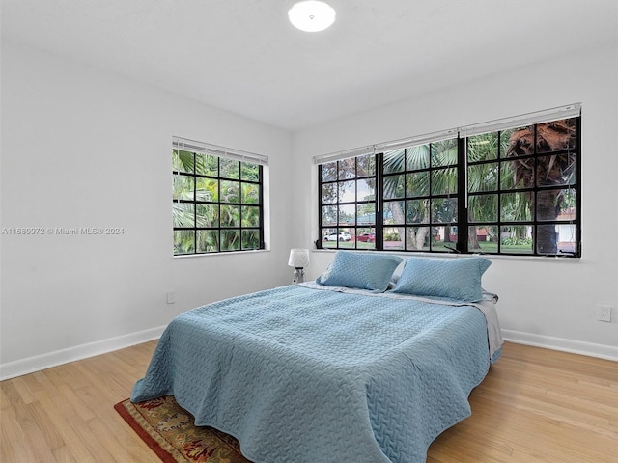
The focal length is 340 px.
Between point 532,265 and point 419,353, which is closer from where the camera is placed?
point 419,353

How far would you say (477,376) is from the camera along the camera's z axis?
6.73ft

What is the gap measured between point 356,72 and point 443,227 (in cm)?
181

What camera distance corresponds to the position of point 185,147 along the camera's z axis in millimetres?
3688

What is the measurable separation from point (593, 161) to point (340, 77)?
7.38 feet

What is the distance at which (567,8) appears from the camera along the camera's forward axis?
2238 mm

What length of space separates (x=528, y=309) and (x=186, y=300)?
336 centimetres

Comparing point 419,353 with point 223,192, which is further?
point 223,192

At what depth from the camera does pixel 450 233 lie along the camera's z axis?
11.8 ft

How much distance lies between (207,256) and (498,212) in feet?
10.1

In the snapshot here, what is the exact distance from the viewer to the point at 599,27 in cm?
248

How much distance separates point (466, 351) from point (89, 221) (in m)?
3.11

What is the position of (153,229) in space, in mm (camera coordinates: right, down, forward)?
(-1560, -24, 3398)

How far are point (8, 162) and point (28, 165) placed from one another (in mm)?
120

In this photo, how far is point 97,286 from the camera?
3012 millimetres

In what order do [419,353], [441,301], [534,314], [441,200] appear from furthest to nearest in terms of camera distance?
[441,200], [534,314], [441,301], [419,353]

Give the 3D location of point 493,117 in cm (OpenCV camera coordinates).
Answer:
(175, -108, 321)

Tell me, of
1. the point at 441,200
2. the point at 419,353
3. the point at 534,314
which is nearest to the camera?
the point at 419,353

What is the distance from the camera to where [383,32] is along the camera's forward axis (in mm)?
2473

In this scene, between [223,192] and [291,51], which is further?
[223,192]

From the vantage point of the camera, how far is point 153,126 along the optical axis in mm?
3393

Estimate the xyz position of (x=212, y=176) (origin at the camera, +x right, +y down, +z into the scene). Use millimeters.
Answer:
(-1144, -661, 4043)

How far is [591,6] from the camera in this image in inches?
87.7
